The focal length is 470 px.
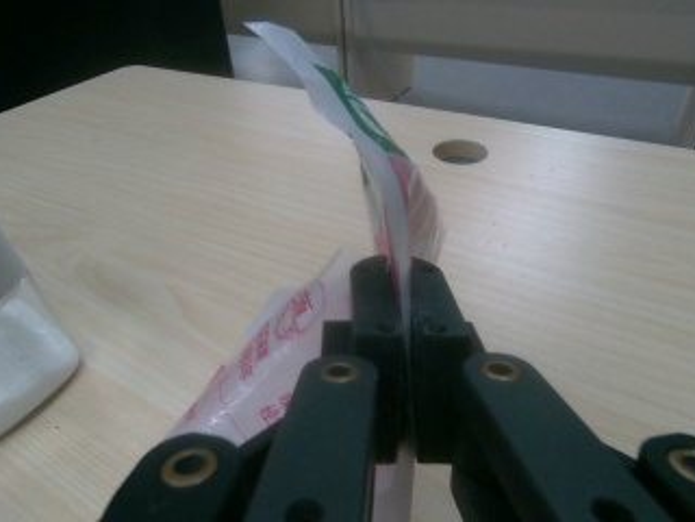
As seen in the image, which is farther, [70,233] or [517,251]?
[70,233]

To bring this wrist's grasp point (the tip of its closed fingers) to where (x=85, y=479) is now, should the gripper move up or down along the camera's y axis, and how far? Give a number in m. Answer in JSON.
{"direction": "down", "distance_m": 0.093}

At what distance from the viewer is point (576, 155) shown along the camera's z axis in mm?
422

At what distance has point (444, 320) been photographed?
0.271 feet

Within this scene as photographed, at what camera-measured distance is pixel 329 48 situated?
1.879 meters

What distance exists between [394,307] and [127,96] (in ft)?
2.024

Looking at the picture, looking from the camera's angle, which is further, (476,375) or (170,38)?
(170,38)

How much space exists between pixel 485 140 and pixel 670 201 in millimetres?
164

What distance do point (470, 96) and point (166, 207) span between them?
6.949ft

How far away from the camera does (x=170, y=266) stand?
333 millimetres

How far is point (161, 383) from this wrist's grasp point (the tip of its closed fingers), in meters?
0.189

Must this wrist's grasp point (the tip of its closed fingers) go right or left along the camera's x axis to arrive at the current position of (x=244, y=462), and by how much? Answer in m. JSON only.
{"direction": "left", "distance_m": 0.021}

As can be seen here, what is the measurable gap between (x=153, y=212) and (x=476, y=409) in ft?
1.231

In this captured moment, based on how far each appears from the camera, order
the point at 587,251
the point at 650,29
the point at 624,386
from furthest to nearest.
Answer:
the point at 650,29, the point at 587,251, the point at 624,386

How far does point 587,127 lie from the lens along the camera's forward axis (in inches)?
77.07

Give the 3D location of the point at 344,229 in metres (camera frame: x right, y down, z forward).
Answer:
(-0.002, -0.024, 0.356)

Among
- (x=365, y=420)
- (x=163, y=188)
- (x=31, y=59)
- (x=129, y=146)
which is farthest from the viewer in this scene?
(x=31, y=59)

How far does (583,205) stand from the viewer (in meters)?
0.363

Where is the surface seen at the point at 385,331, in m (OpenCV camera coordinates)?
(0.007, 0.012, 0.082)

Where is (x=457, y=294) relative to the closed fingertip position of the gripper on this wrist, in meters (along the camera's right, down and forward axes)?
(0.060, 0.013, 0.185)

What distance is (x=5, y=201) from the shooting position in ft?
1.360

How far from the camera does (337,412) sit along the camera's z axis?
62 millimetres

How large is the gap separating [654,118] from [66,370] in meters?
2.308

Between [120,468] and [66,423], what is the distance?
0.147ft

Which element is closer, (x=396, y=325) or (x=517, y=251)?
(x=396, y=325)

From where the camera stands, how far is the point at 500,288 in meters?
0.300

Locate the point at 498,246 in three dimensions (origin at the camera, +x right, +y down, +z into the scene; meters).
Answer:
(0.106, -0.010, 0.331)
